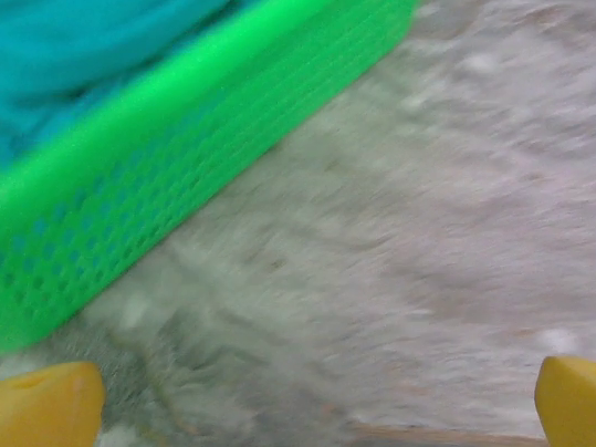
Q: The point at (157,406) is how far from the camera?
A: Estimated at 17.0 centimeters.
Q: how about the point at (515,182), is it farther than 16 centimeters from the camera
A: Yep.
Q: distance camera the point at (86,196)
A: 12.9 centimeters, roughly.
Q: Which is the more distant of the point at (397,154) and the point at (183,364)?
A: Farther: the point at (397,154)
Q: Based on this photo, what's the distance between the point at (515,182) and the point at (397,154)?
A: The distance is about 5.9 centimeters.
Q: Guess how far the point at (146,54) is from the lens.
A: Roughly 20.9 centimeters from the viewpoint.
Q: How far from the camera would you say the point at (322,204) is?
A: Depth: 21.4 centimeters.
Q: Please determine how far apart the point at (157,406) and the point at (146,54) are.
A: roughly 15.9 centimeters
